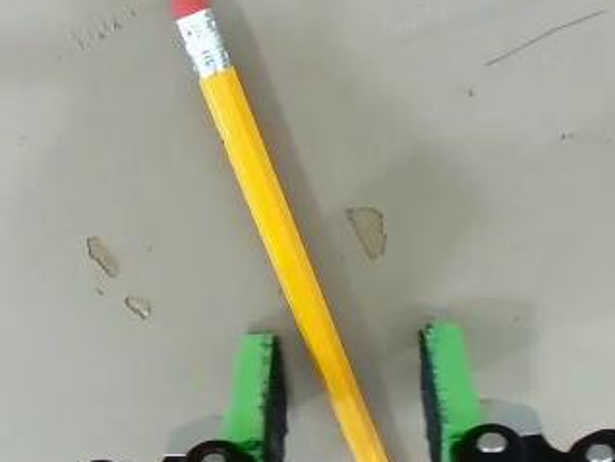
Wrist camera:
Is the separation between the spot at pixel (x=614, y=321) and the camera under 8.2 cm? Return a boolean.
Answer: false
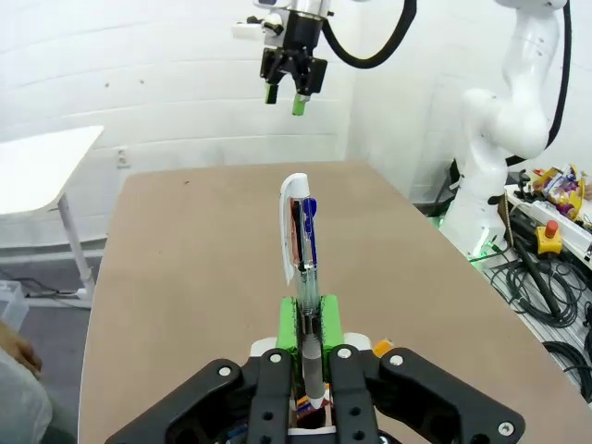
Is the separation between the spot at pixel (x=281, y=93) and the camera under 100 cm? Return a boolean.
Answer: false
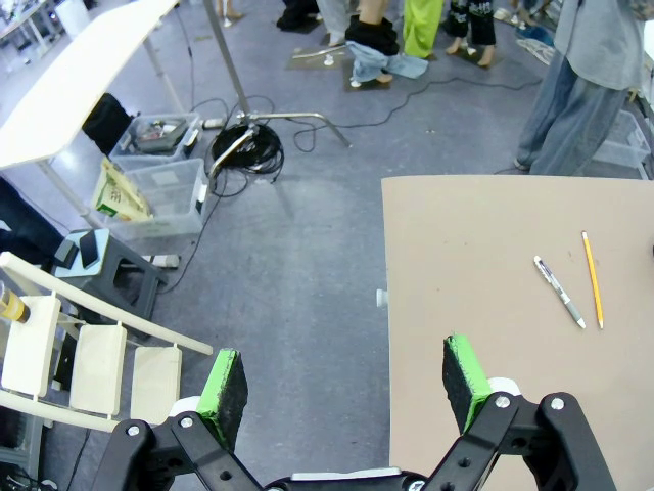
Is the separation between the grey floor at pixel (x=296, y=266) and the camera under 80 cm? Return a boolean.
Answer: false
